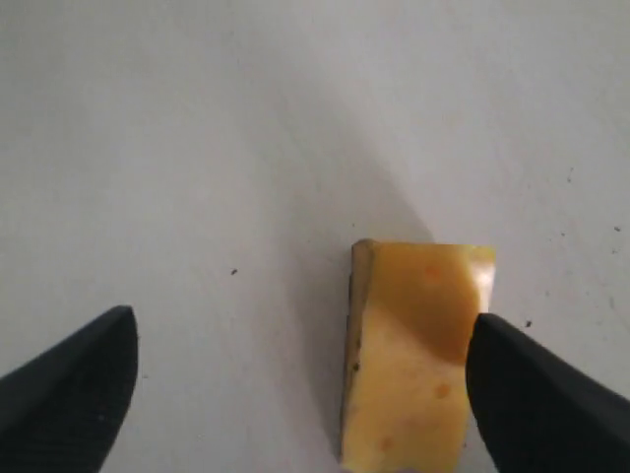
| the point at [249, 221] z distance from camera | 6.8in |
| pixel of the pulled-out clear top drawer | pulled-out clear top drawer not found |
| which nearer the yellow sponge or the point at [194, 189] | the yellow sponge |
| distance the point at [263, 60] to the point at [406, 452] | 6.1in |
